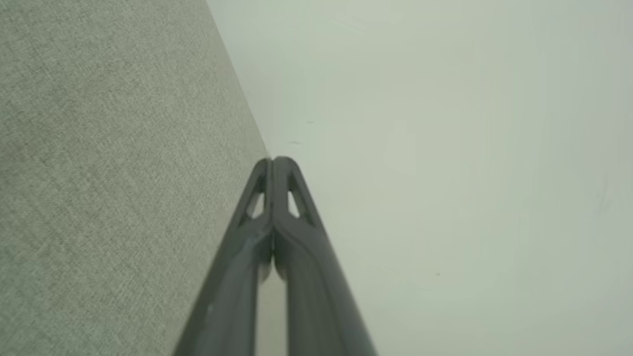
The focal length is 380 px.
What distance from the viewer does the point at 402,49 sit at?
544 millimetres

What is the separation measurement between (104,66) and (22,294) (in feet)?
0.445

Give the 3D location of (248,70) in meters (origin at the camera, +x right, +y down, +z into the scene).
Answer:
(-0.104, -0.165, 0.558)

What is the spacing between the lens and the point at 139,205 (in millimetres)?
217

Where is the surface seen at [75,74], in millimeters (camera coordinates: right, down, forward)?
(-129, -56, 183)

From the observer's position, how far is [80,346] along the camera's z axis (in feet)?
0.531

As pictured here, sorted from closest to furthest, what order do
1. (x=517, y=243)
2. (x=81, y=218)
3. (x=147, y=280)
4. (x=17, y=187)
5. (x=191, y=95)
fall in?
(x=17, y=187), (x=81, y=218), (x=147, y=280), (x=191, y=95), (x=517, y=243)

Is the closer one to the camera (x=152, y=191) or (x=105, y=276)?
(x=105, y=276)

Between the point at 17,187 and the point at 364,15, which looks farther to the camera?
the point at 364,15

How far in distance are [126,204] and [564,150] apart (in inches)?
23.40

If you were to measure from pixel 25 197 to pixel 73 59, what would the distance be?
3.23 inches

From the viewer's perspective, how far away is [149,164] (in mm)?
236

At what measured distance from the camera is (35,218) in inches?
5.80

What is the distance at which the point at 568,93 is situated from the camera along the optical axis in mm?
532

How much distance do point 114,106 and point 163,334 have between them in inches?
5.56

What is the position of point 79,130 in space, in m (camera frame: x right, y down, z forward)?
(-0.122, -0.024, 0.178)

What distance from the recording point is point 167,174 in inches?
10.15

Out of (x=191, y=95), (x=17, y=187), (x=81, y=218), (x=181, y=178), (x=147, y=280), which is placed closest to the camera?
(x=17, y=187)

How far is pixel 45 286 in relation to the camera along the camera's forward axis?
148 mm

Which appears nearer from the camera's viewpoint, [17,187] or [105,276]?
[17,187]

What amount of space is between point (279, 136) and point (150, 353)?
0.444 m

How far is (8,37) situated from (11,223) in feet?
0.273

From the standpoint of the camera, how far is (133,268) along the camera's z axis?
203 mm
